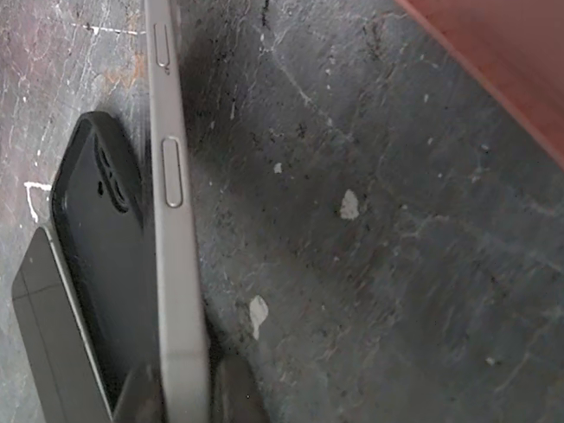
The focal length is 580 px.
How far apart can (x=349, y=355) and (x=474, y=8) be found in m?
0.093

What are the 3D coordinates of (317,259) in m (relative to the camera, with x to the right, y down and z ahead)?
(0.009, 0.011, 0.176)

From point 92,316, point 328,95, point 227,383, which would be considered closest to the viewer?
point 227,383

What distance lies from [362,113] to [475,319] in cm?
5.2

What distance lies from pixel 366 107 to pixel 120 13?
0.129 meters

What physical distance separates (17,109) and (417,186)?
261 mm

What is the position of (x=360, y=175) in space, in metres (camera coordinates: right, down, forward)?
(0.020, -0.010, 0.161)

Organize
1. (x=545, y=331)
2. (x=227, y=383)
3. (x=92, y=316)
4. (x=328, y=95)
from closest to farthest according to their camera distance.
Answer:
(x=227, y=383)
(x=545, y=331)
(x=328, y=95)
(x=92, y=316)

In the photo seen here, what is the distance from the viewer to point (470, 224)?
0.143 m

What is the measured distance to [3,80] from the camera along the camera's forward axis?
33.4 cm

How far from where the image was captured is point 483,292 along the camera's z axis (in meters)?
0.145

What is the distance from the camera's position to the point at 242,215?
195mm

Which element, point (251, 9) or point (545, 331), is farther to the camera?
point (251, 9)

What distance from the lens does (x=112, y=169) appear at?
0.795 ft

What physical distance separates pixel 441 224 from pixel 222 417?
0.262 feet

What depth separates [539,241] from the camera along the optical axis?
134 mm

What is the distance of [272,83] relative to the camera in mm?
177

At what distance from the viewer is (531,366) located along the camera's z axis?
0.141m

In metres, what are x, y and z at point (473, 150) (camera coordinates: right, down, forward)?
(0.042, -0.014, 0.139)

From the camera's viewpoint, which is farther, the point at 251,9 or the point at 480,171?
the point at 251,9

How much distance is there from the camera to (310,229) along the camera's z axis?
0.579 feet

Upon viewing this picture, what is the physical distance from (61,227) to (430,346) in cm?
19.5
